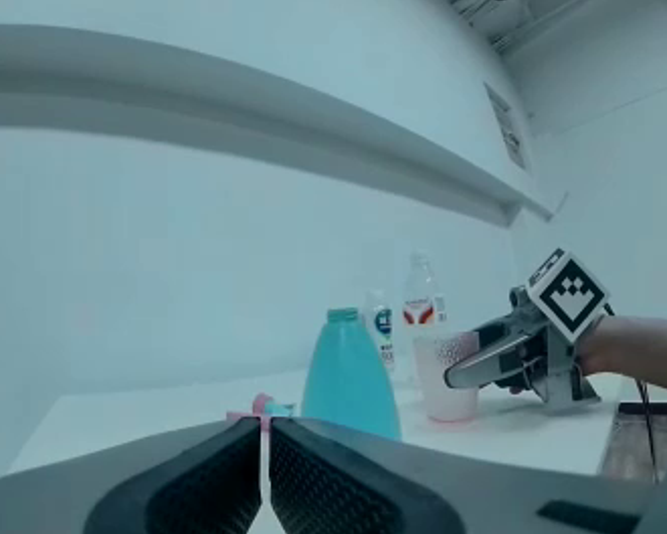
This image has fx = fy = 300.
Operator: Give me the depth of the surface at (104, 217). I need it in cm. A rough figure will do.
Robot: 54 cm
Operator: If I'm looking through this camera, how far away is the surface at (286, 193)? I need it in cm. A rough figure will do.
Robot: 85 cm
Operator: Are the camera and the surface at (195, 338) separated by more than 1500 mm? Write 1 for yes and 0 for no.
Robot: 0
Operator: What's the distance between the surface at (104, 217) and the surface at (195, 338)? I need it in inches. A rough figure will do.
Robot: 13 in
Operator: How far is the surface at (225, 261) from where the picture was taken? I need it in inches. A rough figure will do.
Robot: 28 in
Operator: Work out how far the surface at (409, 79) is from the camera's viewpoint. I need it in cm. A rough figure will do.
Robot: 112 cm
